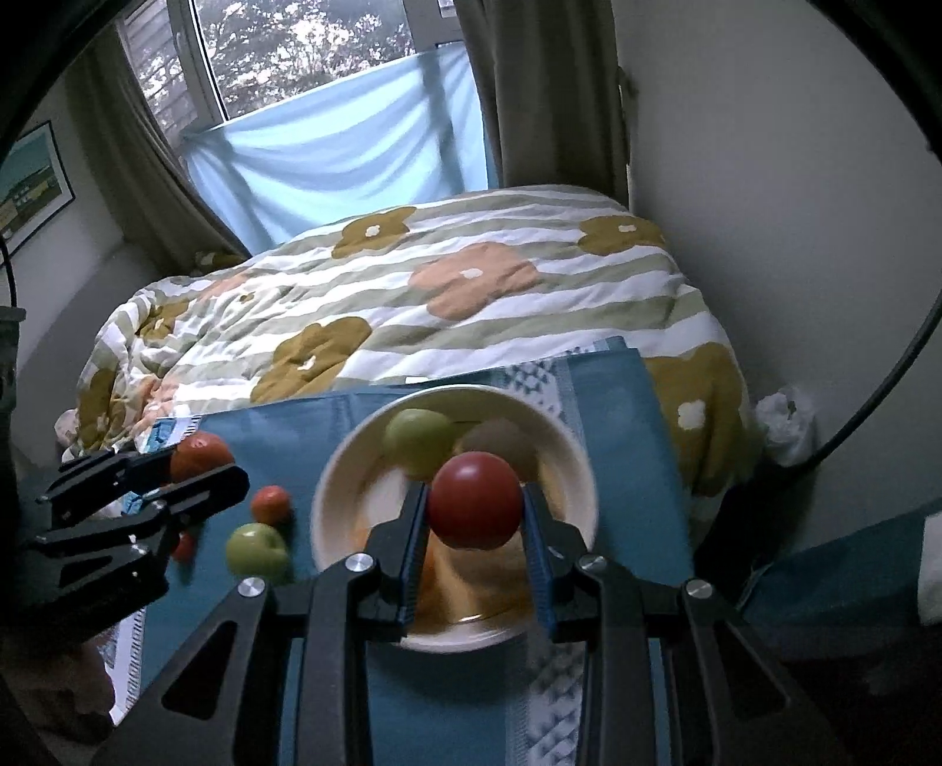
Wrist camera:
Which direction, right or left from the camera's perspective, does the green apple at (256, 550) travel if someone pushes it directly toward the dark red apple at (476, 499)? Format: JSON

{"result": "right"}

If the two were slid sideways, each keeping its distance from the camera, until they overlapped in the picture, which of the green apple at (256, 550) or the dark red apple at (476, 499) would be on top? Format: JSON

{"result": "the dark red apple"}

